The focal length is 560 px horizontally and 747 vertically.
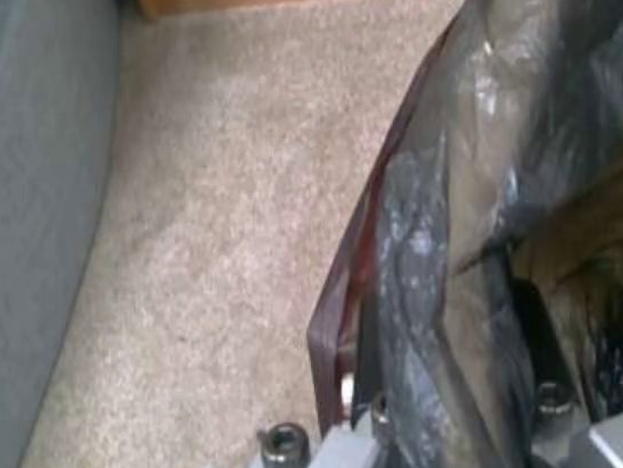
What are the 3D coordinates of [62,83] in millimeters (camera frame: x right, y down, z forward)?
(-259, -119, 643)

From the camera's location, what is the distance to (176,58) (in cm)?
82.0

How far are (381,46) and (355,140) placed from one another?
0.13 m

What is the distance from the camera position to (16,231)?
1.850ft

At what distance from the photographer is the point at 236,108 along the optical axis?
731 mm

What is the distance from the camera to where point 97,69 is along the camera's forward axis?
728 mm

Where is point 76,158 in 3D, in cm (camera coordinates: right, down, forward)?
(-25.1, -6.1, 65.7)

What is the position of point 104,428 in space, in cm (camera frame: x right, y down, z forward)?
(-20.1, 14.5, 58.8)

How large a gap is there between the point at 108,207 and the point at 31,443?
219mm

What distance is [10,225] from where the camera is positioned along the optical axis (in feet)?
1.83

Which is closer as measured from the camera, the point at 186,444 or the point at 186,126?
the point at 186,444

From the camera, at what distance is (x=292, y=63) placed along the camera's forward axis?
2.452ft

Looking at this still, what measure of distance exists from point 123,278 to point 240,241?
13.8 cm

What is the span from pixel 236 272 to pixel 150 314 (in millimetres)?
99

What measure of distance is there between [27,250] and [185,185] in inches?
6.94

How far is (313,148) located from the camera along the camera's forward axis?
26.20 inches

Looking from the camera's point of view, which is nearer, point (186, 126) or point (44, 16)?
point (44, 16)

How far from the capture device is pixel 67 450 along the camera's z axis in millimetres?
589

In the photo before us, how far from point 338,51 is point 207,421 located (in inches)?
15.04

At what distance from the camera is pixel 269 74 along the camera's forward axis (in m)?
0.75
